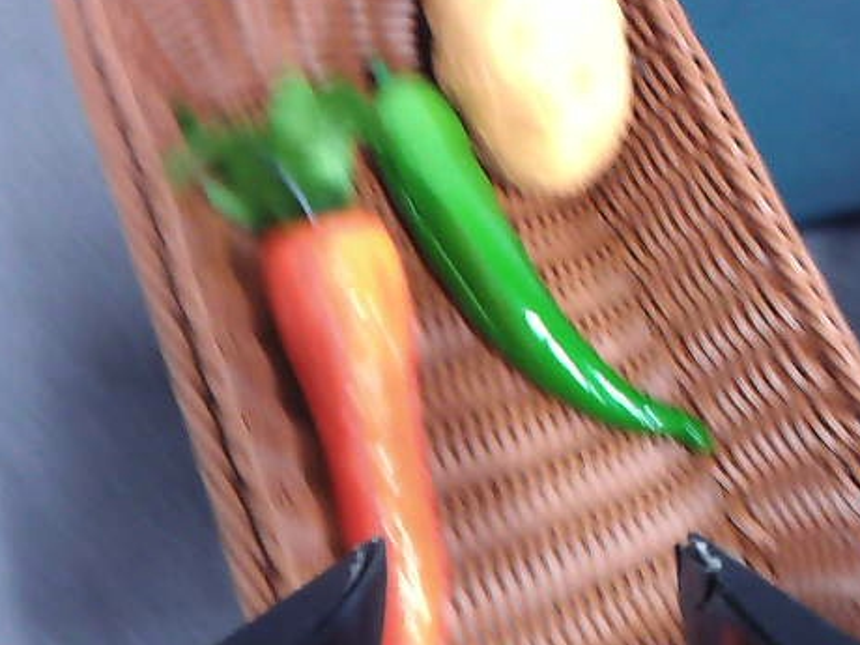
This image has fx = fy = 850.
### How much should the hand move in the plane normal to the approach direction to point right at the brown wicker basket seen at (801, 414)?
right 86 millimeters; down 33 millimeters

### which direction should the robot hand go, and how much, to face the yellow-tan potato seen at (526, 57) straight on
left 4 millimeters; up 77 millimeters

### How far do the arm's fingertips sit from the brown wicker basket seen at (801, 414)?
~178 millimeters

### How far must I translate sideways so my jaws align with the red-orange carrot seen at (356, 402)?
left 52 millimeters

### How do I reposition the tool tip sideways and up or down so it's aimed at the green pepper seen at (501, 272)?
left 12 millimeters; up 12 millimeters

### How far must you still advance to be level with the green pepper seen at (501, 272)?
~163 millimeters

